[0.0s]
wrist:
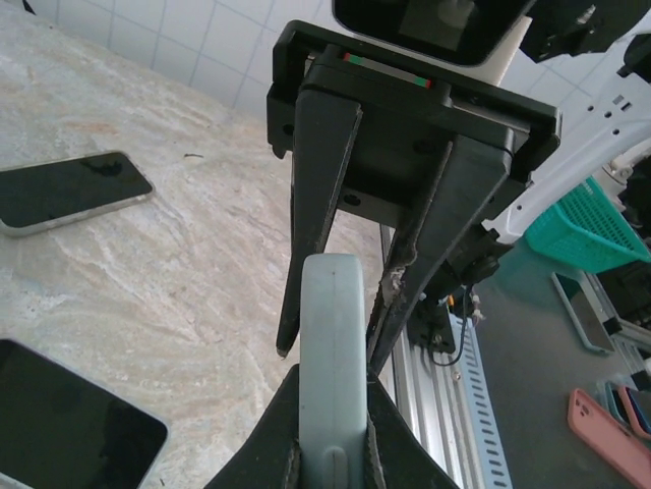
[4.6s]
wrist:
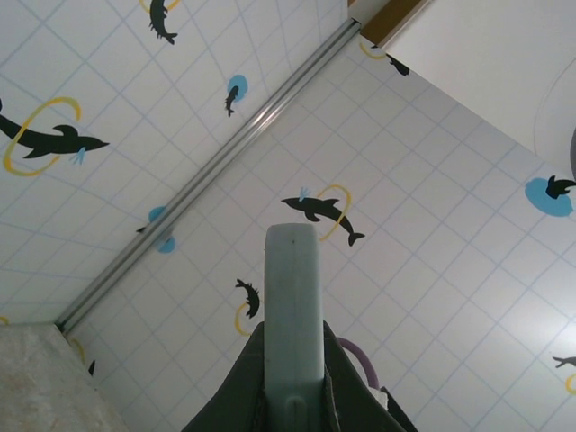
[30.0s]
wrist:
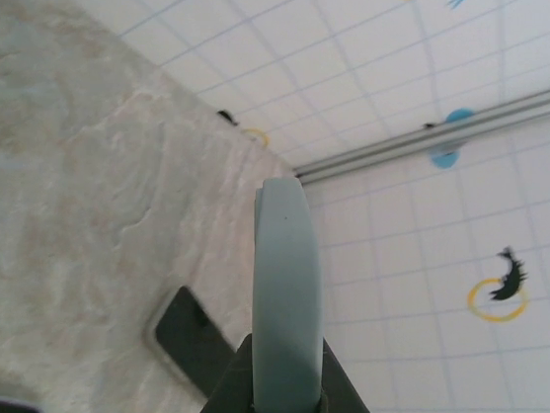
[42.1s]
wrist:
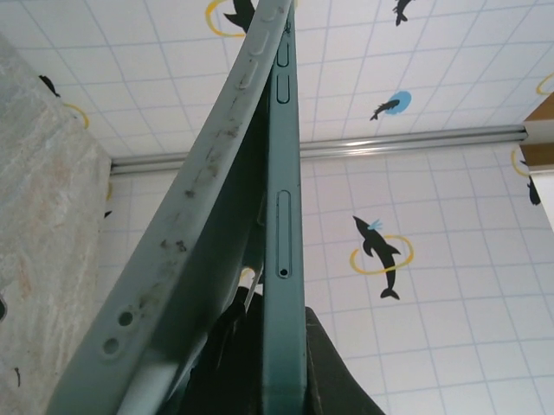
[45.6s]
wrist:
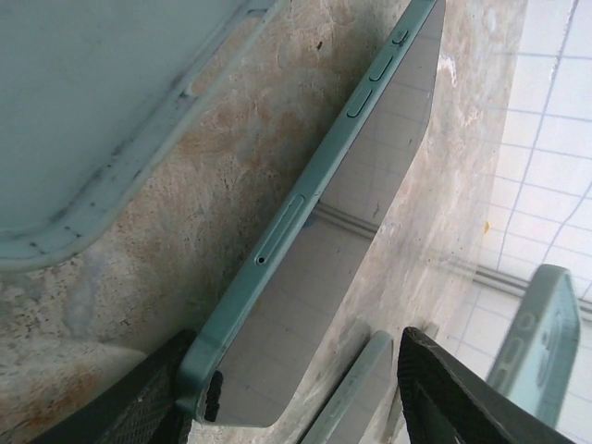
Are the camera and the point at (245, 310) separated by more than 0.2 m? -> Nope
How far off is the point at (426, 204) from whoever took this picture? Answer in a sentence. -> The estimated depth of the point at (426, 204) from the camera is 0.256 m.
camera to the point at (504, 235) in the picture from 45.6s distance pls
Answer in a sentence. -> The camera is separated from the point at (504, 235) in the picture from 45.6s by 0.666 m.
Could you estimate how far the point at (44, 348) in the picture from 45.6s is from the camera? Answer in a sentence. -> The point at (44, 348) in the picture from 45.6s appears at a camera distance of 0.065 m.
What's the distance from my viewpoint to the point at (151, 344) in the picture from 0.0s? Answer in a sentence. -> From the look of it, the point at (151, 344) in the picture from 0.0s is 0.352 m from the camera.
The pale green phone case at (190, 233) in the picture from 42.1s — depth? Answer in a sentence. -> From the lens, the pale green phone case at (190, 233) in the picture from 42.1s is about 0.071 m away.
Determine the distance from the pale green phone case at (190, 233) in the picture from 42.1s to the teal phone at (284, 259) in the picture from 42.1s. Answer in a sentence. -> Measured in 3D, the distance from the pale green phone case at (190, 233) in the picture from 42.1s to the teal phone at (284, 259) in the picture from 42.1s is 0.021 m.
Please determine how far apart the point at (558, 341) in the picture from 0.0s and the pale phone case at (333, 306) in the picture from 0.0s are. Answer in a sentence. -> The pale phone case at (333, 306) in the picture from 0.0s lies at a distance from the point at (558, 341) in the picture from 0.0s of about 0.733 m.
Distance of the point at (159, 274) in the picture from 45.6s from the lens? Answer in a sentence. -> The photo places the point at (159, 274) in the picture from 45.6s at a depth of 0.081 m.
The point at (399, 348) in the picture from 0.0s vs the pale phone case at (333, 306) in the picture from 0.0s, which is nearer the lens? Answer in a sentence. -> Of the point at (399, 348) in the picture from 0.0s and the pale phone case at (333, 306) in the picture from 0.0s, nearest the camera position is the pale phone case at (333, 306) in the picture from 0.0s.
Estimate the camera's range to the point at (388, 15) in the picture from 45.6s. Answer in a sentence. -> Relative to the camera, the point at (388, 15) in the picture from 45.6s sits at a depth of 0.130 m.
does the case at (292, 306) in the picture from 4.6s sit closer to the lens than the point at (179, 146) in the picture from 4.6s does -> Yep
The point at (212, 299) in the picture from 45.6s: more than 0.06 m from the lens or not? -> Yep
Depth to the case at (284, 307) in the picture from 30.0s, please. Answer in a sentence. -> In camera coordinates, the case at (284, 307) in the picture from 30.0s has a depth of 0.067 m.
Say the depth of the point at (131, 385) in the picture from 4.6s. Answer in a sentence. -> Measured from the camera, the point at (131, 385) in the picture from 4.6s is 0.735 m away.
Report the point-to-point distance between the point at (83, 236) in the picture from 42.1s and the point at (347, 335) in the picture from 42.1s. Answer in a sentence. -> The straight-line distance between the point at (83, 236) in the picture from 42.1s and the point at (347, 335) in the picture from 42.1s is 0.518 m.
